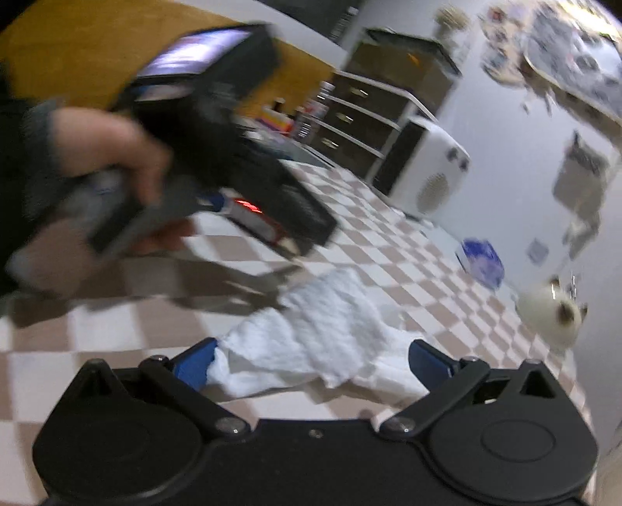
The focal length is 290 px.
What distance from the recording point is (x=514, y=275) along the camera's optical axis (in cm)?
66.4

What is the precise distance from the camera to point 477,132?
27.58 inches

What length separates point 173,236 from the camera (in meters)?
0.177

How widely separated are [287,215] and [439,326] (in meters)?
0.215

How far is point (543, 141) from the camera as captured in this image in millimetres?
557

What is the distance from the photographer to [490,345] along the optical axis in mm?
310

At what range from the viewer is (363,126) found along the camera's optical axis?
28.62 inches

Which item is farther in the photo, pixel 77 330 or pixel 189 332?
pixel 189 332

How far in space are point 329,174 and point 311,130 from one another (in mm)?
344

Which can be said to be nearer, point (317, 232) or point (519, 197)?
point (317, 232)

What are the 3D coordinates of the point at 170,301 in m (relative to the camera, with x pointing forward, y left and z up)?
(0.164, 0.091, -0.019)

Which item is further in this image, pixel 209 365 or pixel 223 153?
pixel 223 153

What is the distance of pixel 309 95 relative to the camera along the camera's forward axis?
1039 mm

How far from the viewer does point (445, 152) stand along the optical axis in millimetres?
562

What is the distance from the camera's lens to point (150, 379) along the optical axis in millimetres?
71

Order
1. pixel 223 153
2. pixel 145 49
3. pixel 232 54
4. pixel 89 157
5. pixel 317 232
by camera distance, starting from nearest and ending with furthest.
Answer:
pixel 89 157
pixel 232 54
pixel 223 153
pixel 317 232
pixel 145 49

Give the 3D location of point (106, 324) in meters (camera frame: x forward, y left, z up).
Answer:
(0.126, 0.116, -0.030)

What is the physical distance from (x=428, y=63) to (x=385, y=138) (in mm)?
266

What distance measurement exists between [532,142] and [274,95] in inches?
35.87

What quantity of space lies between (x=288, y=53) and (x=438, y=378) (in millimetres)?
1158

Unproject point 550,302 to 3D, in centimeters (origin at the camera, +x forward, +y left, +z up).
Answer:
(44.0, -47.0, -6.4)

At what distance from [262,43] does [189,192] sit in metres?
0.099

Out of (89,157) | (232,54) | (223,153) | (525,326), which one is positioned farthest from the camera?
(525,326)
